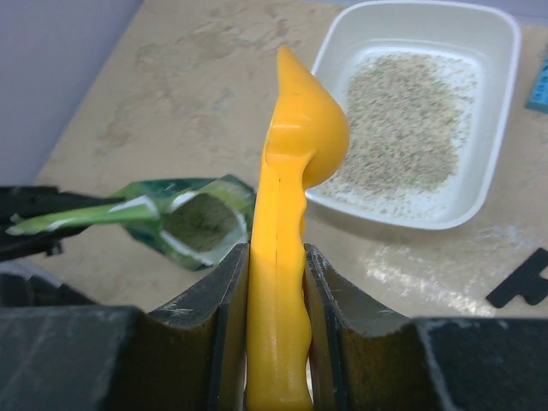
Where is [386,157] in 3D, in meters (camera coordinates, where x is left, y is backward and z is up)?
(-0.169, -0.537, 0.084)

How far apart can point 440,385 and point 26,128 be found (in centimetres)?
90.2

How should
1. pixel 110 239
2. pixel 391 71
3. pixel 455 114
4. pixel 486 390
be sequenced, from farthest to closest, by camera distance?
pixel 110 239 > pixel 391 71 > pixel 455 114 > pixel 486 390

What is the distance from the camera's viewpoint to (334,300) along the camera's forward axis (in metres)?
0.084

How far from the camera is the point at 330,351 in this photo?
0.065 metres

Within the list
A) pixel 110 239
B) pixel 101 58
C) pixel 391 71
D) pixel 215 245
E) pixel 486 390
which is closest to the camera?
pixel 486 390

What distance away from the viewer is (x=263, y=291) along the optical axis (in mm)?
115

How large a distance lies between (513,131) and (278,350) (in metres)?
0.555

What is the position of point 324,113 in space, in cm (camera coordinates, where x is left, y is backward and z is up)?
(-2.2, -17.1, 5.0)

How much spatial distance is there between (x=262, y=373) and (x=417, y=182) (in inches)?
18.67

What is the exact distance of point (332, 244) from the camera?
0.518 meters

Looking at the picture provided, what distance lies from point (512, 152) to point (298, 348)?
0.529 metres

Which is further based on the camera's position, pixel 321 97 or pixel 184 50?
pixel 184 50

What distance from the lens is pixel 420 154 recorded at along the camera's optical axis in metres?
0.524

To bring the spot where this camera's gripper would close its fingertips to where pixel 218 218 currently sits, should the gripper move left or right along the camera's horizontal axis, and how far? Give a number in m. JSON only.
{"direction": "left", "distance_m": 0.065}

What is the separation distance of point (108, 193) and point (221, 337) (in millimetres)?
679

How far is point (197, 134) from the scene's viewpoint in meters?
0.649

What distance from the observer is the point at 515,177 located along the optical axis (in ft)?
1.574

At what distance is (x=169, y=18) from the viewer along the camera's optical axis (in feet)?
2.544

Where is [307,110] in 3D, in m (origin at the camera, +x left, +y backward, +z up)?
(-0.014, -0.169, 0.051)

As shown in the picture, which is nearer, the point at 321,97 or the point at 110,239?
the point at 321,97

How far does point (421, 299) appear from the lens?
0.463m

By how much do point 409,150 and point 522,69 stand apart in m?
0.219

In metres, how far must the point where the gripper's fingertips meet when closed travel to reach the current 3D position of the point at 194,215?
0.240

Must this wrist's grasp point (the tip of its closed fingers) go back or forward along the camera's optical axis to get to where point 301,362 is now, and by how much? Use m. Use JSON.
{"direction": "back", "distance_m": 0.048}

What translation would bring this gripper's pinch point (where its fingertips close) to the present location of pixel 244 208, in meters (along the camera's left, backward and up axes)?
(0.037, -0.208, 0.020)

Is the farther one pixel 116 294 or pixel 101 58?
pixel 101 58
